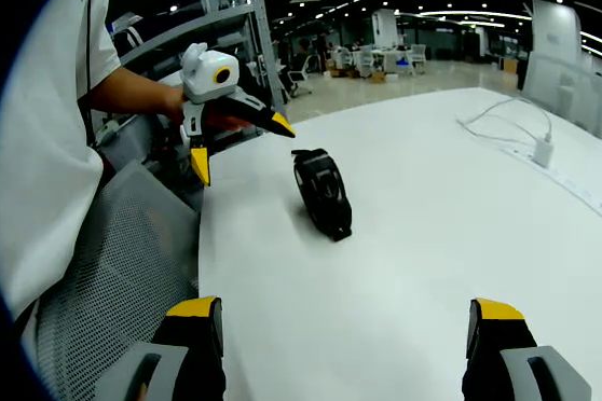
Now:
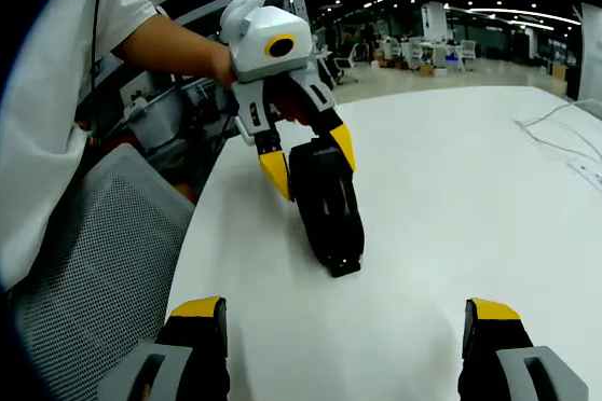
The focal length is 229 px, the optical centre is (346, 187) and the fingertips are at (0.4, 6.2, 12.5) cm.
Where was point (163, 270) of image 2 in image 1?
[177, 270]
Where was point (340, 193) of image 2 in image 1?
[335, 182]
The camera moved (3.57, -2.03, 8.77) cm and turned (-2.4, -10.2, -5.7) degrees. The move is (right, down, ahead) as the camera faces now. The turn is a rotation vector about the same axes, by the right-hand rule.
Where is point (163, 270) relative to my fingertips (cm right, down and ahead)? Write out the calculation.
In image 1: (177, 270)
Lens distortion: too large to triangulate
Depth ≈ 20.6 cm
Right of the camera ≈ -23.1 cm
Down from the camera ≈ 10.5 cm
Offset = (right, down, depth) − fingertips = (-23.1, 10.5, 20.6) − (0.4, 6.2, 12.5) = (-23.5, 4.3, 8.1) cm
Would closing now pinch that exact spot? no
